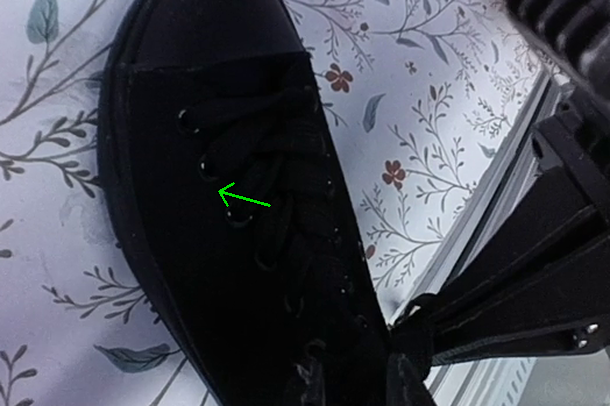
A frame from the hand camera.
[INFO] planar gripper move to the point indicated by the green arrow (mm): left: 42, up: 32
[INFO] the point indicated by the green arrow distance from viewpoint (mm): 117
